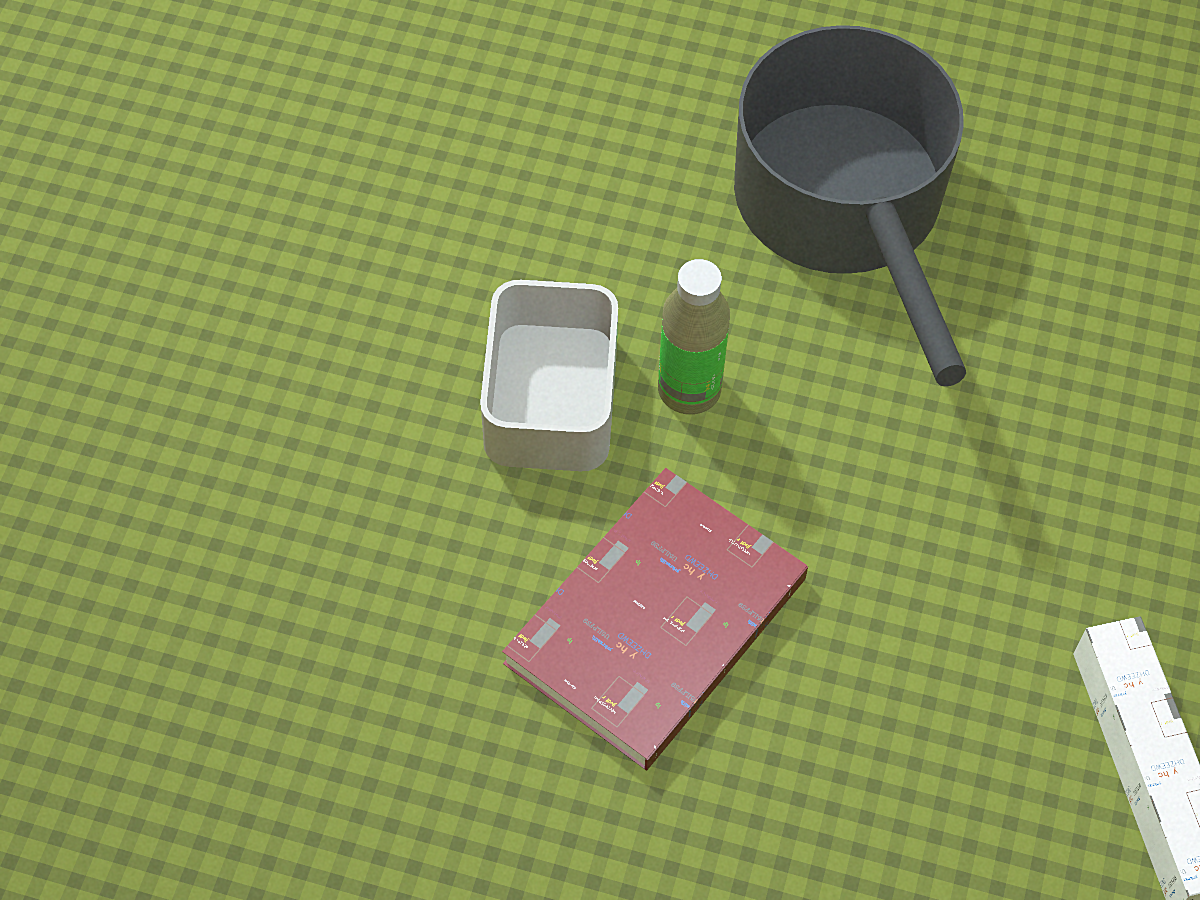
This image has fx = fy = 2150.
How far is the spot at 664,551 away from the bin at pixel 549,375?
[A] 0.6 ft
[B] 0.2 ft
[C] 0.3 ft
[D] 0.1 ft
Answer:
[A]
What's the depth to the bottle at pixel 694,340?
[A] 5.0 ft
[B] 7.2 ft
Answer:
[A]
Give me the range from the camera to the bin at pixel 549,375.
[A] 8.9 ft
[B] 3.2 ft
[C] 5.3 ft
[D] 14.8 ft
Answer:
[C]
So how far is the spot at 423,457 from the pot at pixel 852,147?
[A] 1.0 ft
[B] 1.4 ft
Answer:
[B]
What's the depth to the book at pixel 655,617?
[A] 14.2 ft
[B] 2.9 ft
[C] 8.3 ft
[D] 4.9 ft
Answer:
[D]
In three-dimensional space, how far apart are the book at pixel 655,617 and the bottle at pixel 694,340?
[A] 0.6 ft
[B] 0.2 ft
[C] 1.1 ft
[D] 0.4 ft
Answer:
[A]
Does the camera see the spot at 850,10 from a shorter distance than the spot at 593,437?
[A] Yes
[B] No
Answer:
[B]
